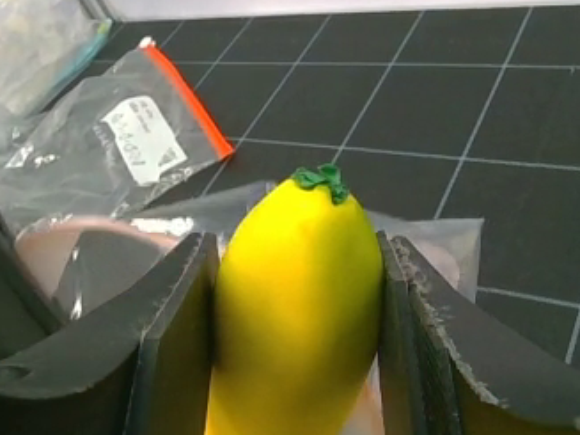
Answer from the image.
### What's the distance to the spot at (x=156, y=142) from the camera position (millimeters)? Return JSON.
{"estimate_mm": 640}

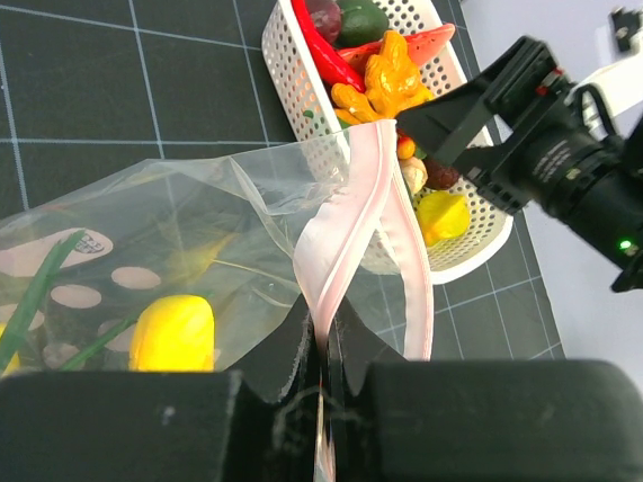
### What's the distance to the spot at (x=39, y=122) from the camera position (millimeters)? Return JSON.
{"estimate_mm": 336}

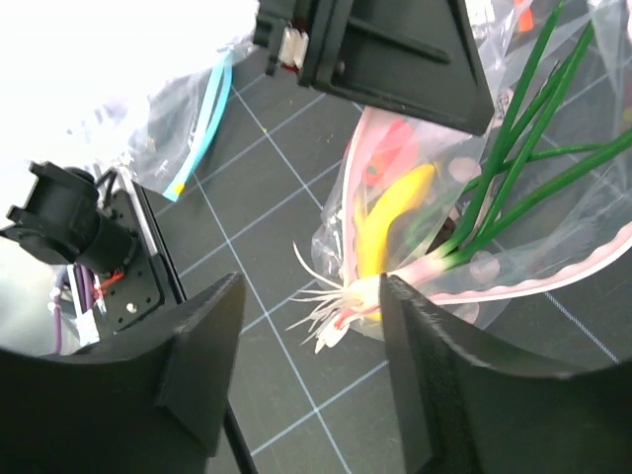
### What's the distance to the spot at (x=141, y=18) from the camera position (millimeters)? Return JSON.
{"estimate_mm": 575}

